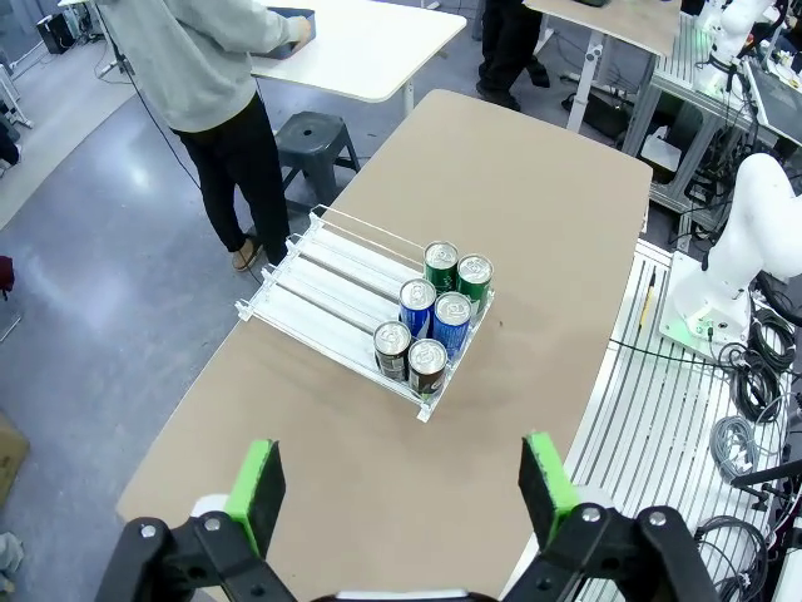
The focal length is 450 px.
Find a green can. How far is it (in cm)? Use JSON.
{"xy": [441, 253], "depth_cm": 65.6}
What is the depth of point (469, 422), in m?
0.68
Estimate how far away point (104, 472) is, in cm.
146.4
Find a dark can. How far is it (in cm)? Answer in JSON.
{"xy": [419, 295], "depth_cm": 62.4}
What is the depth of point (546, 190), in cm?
90.5
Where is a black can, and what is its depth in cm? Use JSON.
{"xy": [391, 337], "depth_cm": 61.0}
